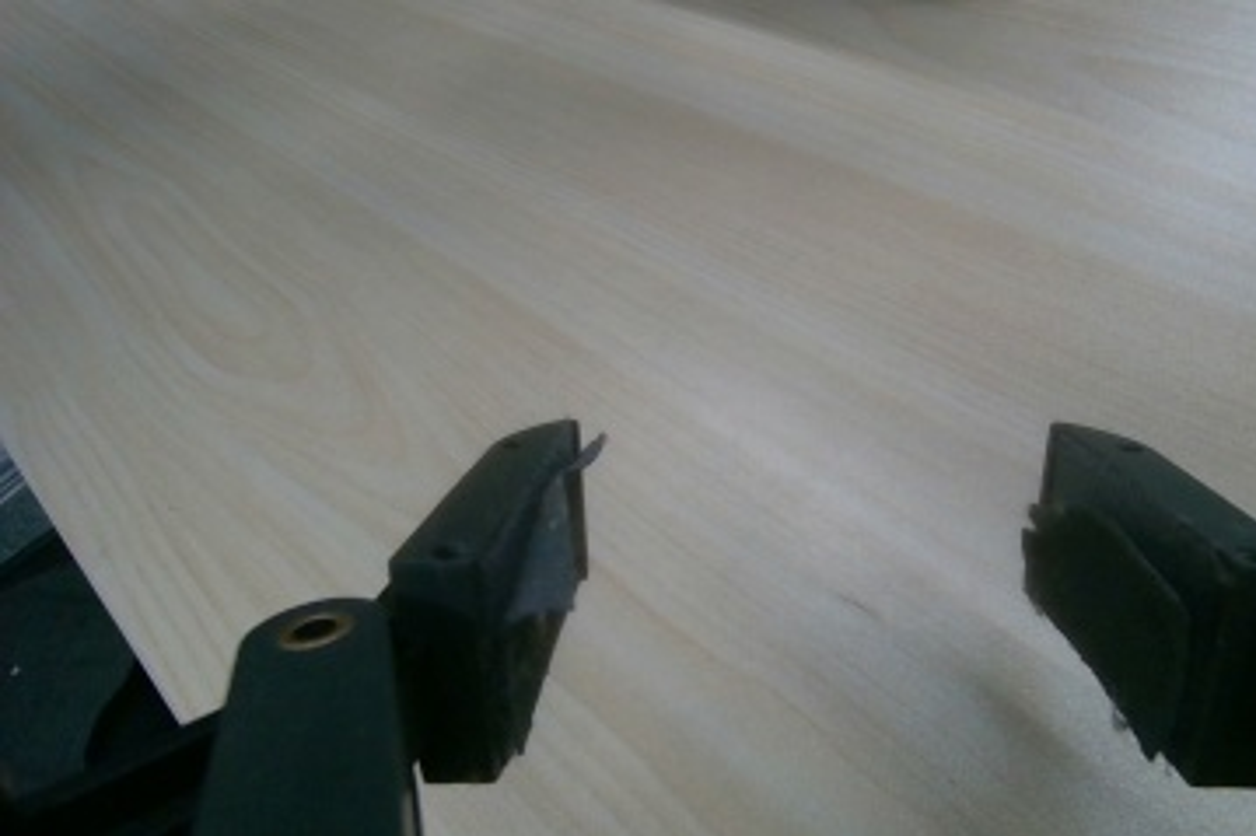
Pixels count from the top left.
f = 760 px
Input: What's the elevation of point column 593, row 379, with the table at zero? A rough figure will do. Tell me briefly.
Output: It's 0 millimetres up.
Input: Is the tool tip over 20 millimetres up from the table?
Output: Yes
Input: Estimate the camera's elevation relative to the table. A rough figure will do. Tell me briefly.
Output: It's 133 millimetres up.
